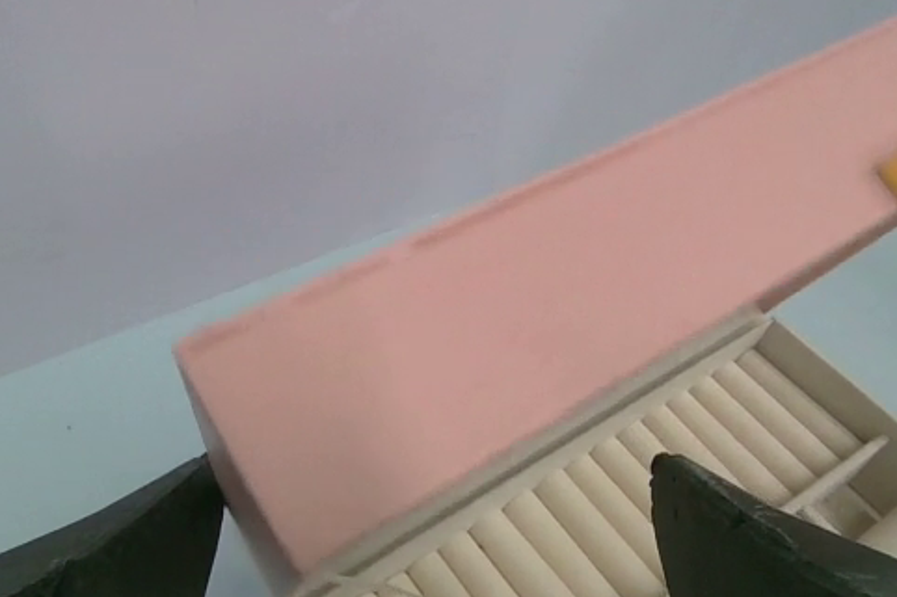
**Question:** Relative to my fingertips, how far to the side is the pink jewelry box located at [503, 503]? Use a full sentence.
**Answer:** To be in line with the pink jewelry box located at [503, 503], the fingertips should slide 2.3 centimeters right.

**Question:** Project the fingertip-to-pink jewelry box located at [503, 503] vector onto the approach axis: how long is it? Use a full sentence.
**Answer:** Looking down the gripper's axis, the fingertips are behind the pink jewelry box located at [503, 503] by 5.1 centimeters.

